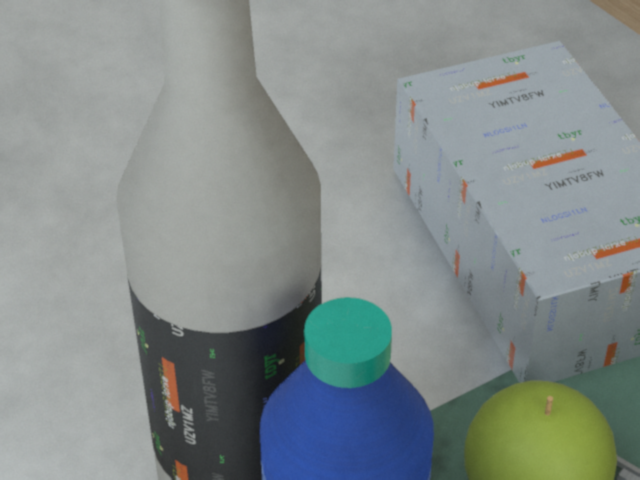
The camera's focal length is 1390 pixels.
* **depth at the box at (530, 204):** 68.3 centimeters
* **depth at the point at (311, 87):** 85.4 centimeters
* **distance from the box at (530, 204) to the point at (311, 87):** 21.6 centimeters
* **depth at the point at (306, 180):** 50.6 centimeters
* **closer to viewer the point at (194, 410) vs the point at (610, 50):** the point at (194, 410)
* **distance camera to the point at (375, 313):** 48.2 centimeters
